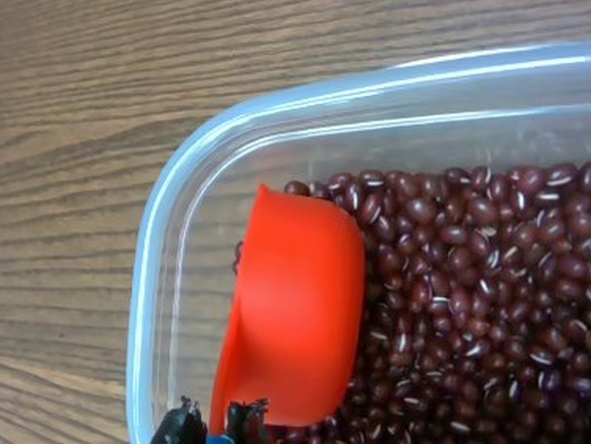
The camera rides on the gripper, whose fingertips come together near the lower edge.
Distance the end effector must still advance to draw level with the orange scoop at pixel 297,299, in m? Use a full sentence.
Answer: The orange scoop at pixel 297,299 lies ahead of the gripper tips, along the gripper axis, by 0.03 meters.
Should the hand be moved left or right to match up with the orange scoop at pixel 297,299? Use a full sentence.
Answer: To reach the orange scoop at pixel 297,299, the hand has to go right.
